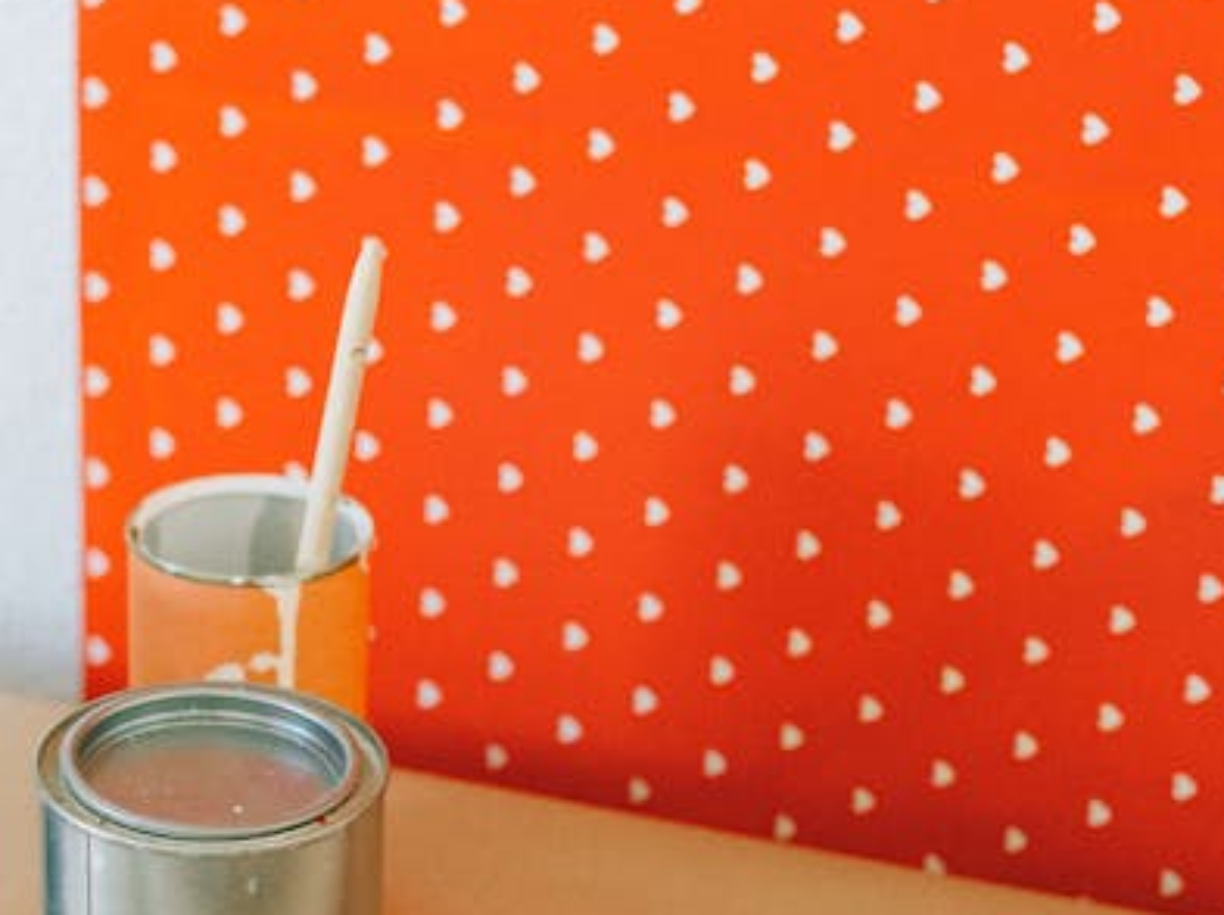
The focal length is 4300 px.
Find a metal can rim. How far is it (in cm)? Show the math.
Location: (232, 714)
Edges: (42, 767), (387, 764)
Size in the image = √((387 − 42)² + (767 − 764)²) = 345 px
Real size ≈ 9.0 cm
Distance = focal length × real size / size in the image = 4300 × 9.0 / 345 = 112.2 cm
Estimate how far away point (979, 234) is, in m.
1.285
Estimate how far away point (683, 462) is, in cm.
135.0
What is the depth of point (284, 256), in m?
1.381
